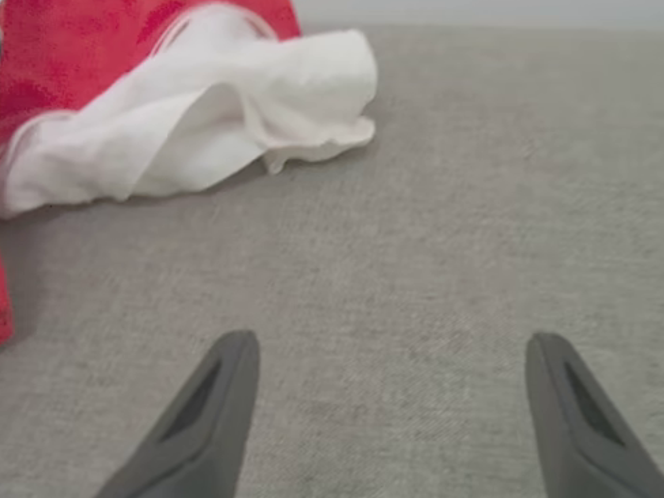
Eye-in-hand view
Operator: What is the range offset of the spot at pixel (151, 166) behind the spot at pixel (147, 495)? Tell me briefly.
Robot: Depth difference is 5.7 inches.
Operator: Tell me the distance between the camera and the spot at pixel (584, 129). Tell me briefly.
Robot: I'd estimate 9.7 inches.
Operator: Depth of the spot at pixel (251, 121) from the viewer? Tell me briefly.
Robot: Approximately 8.7 inches.
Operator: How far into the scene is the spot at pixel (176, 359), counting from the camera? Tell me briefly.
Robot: Around 7.4 inches.
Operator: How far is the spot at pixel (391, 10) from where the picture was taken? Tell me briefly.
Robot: About 19.3 inches from the camera.
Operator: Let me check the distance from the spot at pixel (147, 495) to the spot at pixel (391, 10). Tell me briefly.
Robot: It's about 18.3 inches.
